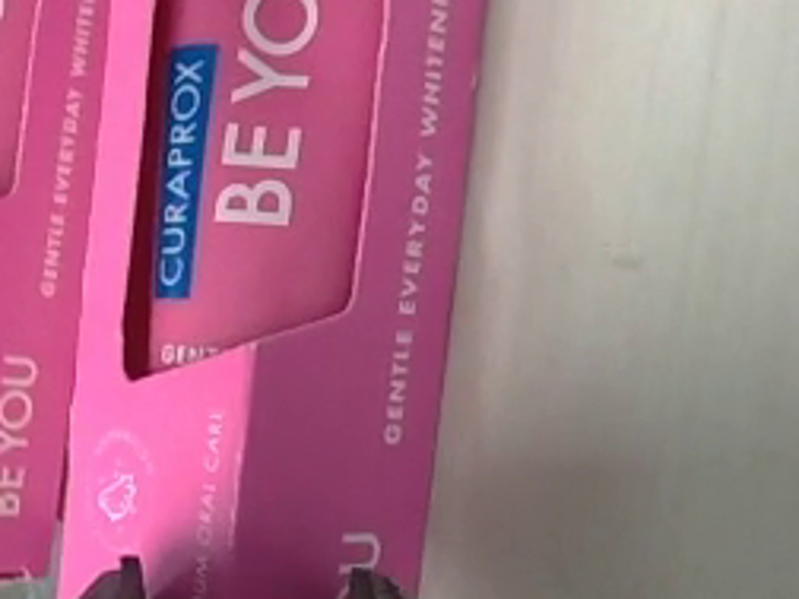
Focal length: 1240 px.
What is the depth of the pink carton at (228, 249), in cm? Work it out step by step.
True size ≈ 4.7 cm
Endpoints: (92, 233), (451, 277)
Size in pixels = √((451 − 92)² + (277 − 233)²) = 362 px
Distance = focal length × true size / size in pixels = 1240 × 4.7 / 362 = 16.1 cm
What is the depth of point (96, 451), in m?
0.166
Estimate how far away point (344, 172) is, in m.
0.151
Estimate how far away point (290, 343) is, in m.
0.147
